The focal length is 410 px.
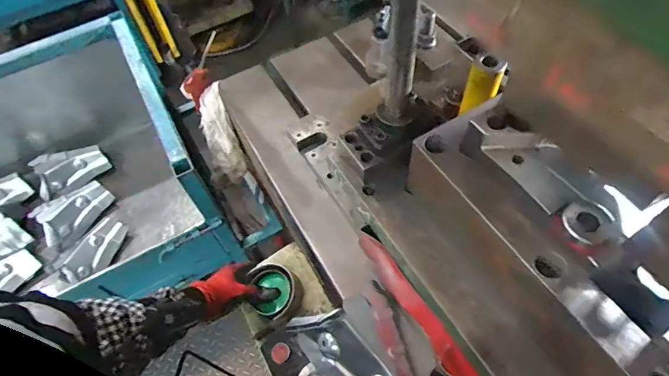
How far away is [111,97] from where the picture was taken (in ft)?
4.54

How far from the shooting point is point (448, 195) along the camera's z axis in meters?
0.54

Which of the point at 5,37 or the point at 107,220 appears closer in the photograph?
the point at 107,220

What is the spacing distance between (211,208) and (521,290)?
2.395ft

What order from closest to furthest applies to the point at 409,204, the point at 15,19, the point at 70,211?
the point at 409,204
the point at 70,211
the point at 15,19

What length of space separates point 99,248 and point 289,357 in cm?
79.3

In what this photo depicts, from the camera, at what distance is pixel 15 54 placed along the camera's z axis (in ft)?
3.53

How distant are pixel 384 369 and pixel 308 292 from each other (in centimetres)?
18.2

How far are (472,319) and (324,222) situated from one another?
321mm

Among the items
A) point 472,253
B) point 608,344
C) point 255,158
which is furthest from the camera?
point 255,158

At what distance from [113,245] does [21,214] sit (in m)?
0.28

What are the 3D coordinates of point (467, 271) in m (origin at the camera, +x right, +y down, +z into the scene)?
(0.160, 0.100, 0.495)

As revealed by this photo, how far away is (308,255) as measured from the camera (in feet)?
2.31

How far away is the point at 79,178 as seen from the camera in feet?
4.24

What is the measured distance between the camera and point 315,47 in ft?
2.97

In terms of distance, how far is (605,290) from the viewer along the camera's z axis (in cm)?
38.4

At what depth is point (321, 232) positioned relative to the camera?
29.03 inches

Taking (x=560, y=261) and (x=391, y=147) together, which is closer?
(x=560, y=261)

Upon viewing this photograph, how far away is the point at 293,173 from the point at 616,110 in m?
0.63

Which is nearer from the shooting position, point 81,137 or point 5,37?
point 81,137

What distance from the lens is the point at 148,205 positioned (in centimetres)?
127.2

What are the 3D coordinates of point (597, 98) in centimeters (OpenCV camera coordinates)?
(12.7, -4.3, 20.0)

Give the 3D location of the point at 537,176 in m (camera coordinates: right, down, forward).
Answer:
(0.213, -0.012, 0.433)
